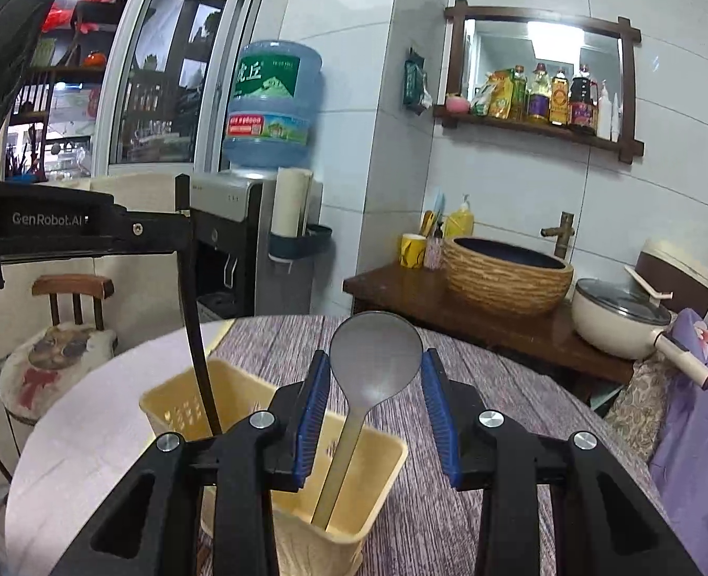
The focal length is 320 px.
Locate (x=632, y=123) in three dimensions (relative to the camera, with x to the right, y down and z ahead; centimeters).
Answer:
(88.2, -52.3, 63.3)

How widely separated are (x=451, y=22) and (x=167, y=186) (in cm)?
118.9

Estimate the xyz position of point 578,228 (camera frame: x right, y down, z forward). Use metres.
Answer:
(0.739, -0.192, 0.866)

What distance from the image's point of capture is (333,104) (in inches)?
33.56

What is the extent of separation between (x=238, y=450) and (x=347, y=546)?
0.08 metres

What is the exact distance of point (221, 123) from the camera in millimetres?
928

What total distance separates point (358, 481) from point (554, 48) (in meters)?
1.31

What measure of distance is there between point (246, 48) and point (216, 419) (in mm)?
945

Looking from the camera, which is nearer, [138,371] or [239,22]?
[138,371]

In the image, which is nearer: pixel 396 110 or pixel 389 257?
pixel 396 110

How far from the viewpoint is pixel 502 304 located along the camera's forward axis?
0.70m

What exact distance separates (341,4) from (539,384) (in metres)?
1.18

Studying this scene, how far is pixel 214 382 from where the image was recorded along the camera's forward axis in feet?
0.64

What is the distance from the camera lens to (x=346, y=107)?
0.83 metres

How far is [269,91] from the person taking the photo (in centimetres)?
71.1

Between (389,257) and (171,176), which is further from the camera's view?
(389,257)

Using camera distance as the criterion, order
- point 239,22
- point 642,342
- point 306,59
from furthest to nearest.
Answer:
point 239,22, point 306,59, point 642,342

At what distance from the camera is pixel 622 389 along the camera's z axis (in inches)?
19.91

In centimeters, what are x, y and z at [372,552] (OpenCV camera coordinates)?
(1.1, 22.3, 20.3)

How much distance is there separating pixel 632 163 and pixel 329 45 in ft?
3.50

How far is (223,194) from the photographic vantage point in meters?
0.77

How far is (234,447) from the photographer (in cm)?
6.6

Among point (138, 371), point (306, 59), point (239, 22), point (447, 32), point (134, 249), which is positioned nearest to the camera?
point (134, 249)
